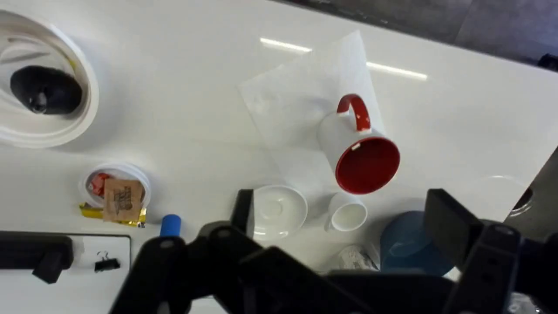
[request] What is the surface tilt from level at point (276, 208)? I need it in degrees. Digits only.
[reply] 1
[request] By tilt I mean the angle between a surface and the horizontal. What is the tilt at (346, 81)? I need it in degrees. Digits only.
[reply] 0
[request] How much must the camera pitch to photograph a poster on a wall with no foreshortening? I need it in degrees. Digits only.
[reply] 58
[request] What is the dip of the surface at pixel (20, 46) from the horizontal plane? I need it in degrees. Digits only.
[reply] 4
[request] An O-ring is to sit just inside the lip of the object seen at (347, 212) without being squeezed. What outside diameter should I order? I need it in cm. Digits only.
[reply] 5.8
